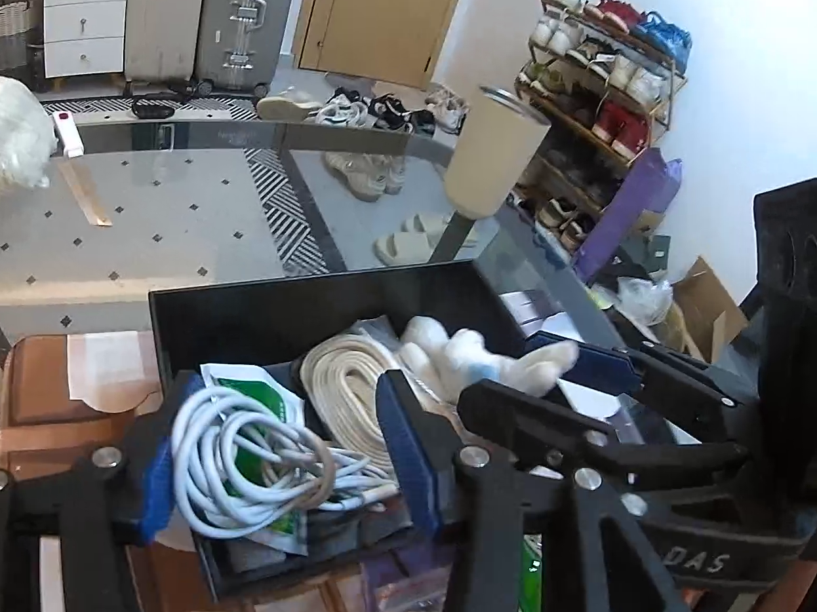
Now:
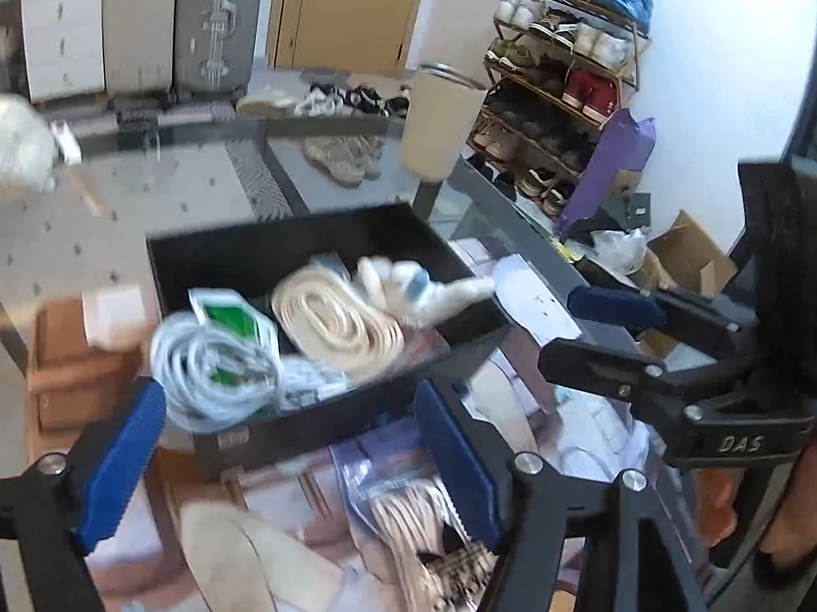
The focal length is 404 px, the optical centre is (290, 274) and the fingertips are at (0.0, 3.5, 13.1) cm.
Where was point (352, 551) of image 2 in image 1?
out of view
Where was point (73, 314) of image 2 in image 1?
[54, 357]
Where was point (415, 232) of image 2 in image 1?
[475, 295]
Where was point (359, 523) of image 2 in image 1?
out of view
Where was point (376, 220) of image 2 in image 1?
[430, 278]
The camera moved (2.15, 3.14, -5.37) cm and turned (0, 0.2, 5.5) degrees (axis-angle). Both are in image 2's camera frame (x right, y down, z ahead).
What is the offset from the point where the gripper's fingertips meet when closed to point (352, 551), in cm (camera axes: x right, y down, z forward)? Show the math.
Match in image 1: out of view, so can't triangulate
Depth ≈ 16.7 cm
Right of the camera ≈ 3.1 cm
Down from the camera ≈ 14.0 cm
Offset = (right, down, depth) − fingertips = (3.1, 14.0, 16.7) − (0.0, 3.5, 13.1) = (3.1, 10.5, 3.6) cm
Between the fingers? no
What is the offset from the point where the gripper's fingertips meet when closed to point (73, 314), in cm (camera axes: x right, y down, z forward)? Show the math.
Match in image 1: (54, 357)
Lens distortion: too large to triangulate
Depth ≈ 24.7 cm
Right of the camera ≈ -14.9 cm
Down from the camera ≈ 2.8 cm
Offset = (right, down, depth) − fingertips = (-14.9, 2.8, 24.7) − (0.0, 3.5, 13.1) = (-14.9, -0.7, 11.6) cm
Between the fingers? no
